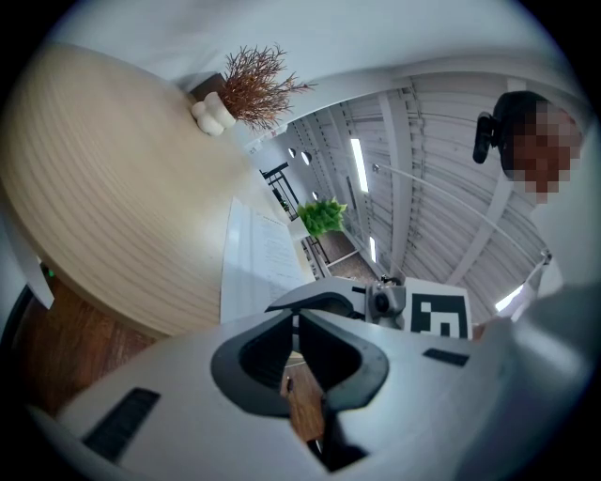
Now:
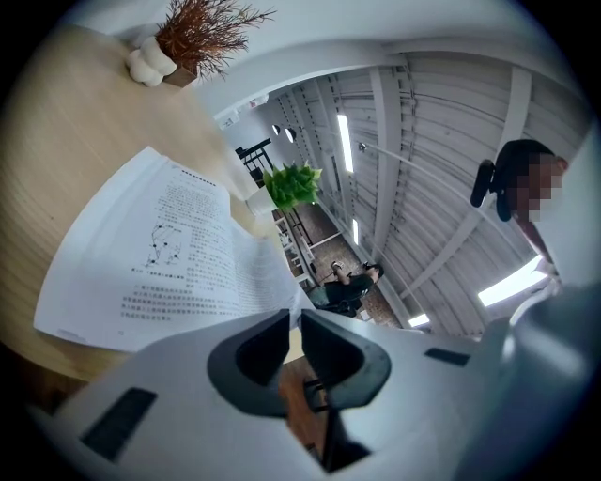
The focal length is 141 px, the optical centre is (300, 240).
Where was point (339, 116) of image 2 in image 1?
[352, 139]
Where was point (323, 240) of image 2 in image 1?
[340, 258]
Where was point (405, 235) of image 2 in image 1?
[422, 251]
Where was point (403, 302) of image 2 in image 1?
hidden
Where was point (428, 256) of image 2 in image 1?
[446, 270]
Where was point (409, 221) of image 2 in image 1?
[426, 236]
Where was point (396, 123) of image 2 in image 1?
[406, 143]
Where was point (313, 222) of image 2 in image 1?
[329, 240]
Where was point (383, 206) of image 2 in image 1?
[399, 223]
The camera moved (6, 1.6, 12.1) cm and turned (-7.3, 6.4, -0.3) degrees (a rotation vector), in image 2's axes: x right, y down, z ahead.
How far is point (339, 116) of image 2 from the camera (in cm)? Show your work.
Same point in image 1: (352, 139)
Lens distortion: too large to triangulate
Depth by eye ≈ 194.8 cm
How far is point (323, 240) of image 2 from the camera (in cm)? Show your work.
Same point in image 1: (340, 258)
Lens distortion: small
Corrected for the turn = (340, 258) rotated by (7.3, -6.4, 0.3) degrees = (323, 240)
Disparity in x = 323 - 323 = 0 px, too small to triangulate
Depth by eye ≈ 438.7 cm
